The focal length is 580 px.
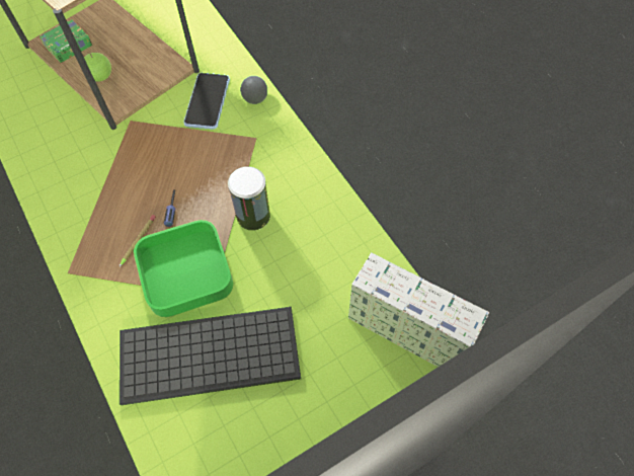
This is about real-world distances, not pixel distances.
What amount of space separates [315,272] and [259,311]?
5.04 inches

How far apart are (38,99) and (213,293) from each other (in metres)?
0.64

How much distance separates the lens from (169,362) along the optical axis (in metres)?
0.98

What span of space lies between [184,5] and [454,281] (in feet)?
3.60

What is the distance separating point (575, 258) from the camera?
186.1cm

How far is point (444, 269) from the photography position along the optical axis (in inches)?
72.64

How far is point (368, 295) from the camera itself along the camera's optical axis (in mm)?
905

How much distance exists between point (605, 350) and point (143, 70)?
1479mm

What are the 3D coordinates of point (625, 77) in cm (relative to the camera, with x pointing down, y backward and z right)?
(-60.8, -223.3, 117.1)

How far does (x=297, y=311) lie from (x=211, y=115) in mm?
481

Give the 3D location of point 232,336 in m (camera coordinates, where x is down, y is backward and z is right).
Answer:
(0.170, -1.000, -0.145)

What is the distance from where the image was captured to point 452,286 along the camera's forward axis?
181.7cm

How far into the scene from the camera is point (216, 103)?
4.150ft

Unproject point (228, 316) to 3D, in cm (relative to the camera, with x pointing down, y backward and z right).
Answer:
(13.8, -102.1, -15.5)

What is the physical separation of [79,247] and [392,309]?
607 millimetres

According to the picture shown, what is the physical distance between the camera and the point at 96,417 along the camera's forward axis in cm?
162.9

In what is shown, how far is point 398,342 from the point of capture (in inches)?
39.24

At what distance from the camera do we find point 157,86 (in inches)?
50.62
